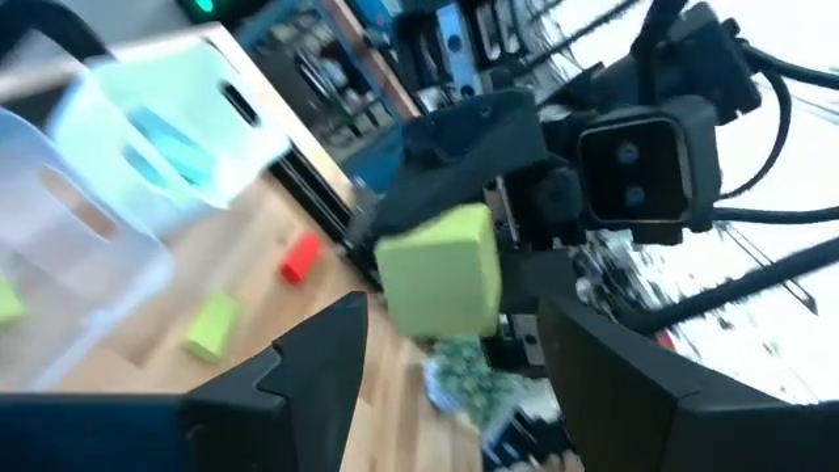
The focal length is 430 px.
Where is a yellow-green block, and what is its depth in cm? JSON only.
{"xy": [207, 336], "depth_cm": 36.9}
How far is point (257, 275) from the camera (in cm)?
47.0
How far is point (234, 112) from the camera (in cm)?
48.9
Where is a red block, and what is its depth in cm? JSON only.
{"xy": [304, 251], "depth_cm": 54.8}
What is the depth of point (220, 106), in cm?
48.5
